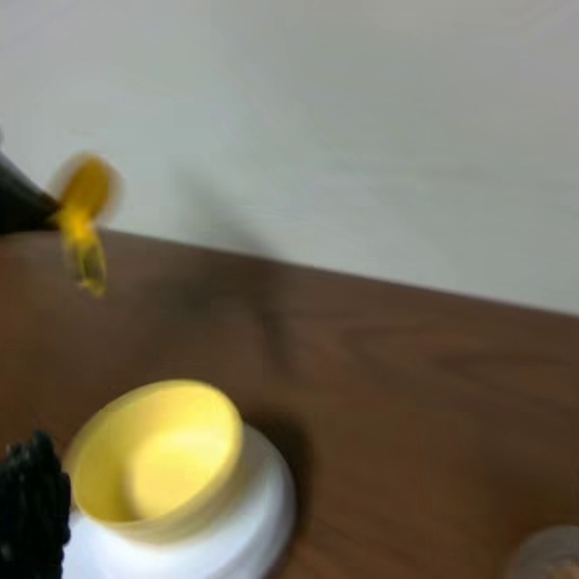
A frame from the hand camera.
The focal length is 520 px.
How far are the tips of the gripper jaws from the yellow round plastic scoop at pixel (90, 184)?
Something like 38.6cm.
How far are the gripper fingertips from the bowl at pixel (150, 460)?
Close to 34.5cm.
